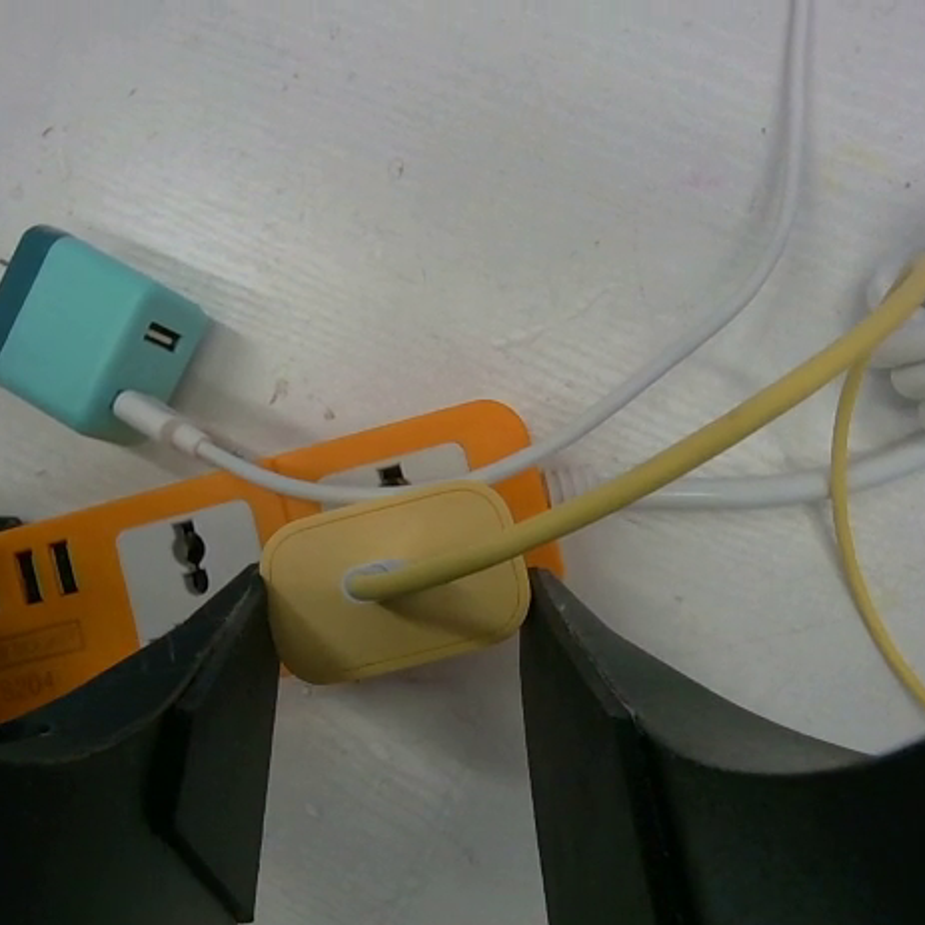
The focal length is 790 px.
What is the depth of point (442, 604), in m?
0.132
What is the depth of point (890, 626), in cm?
18.1
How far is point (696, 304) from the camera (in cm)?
19.0
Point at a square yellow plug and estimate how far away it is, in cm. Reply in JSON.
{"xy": [336, 638], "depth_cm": 13.3}
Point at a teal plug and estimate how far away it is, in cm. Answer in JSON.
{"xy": [78, 328], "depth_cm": 18.3}
